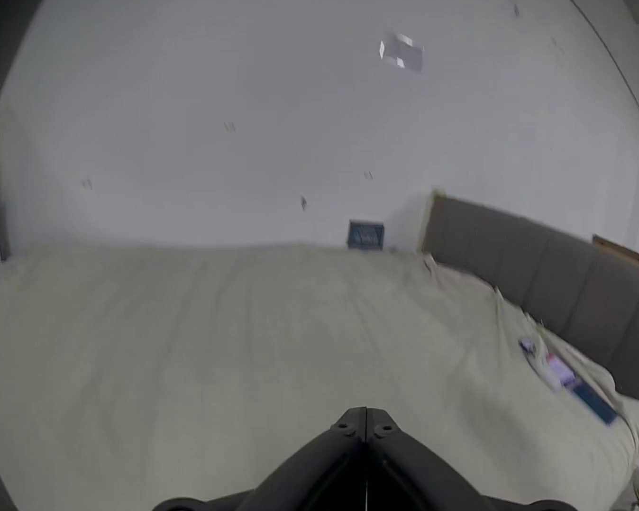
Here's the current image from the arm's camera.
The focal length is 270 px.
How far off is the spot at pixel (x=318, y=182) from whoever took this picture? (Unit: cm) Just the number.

112.5

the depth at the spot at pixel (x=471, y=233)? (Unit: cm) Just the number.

90.2

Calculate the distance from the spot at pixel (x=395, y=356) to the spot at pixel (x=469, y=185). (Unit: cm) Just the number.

121.9

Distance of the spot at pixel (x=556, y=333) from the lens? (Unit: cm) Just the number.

50.6

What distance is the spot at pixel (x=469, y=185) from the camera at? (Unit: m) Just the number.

1.297

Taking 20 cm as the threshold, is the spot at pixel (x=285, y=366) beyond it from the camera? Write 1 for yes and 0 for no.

1

